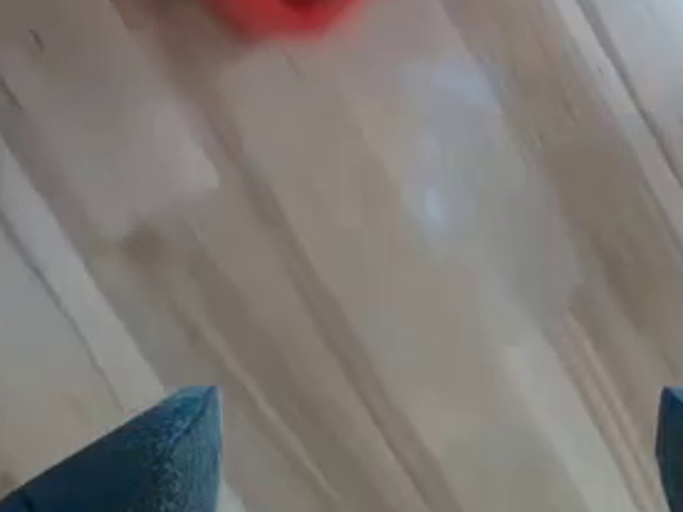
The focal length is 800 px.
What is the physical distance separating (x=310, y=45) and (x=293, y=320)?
8.1 centimetres

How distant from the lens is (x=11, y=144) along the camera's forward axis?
0.712ft

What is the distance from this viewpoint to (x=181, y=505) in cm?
9.0

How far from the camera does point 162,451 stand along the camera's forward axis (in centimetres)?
8.5

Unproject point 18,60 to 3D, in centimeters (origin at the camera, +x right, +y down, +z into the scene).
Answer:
(-8.6, -5.2, 22.0)

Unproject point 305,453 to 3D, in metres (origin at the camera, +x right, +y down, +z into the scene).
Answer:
(-0.010, 0.057, 0.229)

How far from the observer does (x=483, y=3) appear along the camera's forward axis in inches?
10.10

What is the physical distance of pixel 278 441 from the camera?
22.7 centimetres

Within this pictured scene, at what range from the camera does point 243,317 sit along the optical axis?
22.8 cm

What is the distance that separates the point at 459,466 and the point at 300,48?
0.133 meters

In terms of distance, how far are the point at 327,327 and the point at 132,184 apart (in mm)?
68

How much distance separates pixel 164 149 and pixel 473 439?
0.124 metres

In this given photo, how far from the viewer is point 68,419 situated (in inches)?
8.43

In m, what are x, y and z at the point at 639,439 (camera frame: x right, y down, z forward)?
(0.097, 0.060, 0.257)

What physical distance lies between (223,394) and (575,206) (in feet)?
0.413

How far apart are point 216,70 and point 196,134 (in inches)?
0.78

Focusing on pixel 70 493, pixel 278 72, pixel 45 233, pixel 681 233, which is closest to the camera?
pixel 70 493

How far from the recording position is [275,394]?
0.229 m

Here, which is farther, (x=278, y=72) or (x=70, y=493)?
(x=278, y=72)

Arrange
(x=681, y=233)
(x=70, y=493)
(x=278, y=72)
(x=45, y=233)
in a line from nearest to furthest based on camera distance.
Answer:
(x=70, y=493) < (x=45, y=233) < (x=278, y=72) < (x=681, y=233)

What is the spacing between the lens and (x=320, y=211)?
23.7cm

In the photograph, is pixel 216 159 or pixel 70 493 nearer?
pixel 70 493

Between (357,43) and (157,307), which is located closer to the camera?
(157,307)
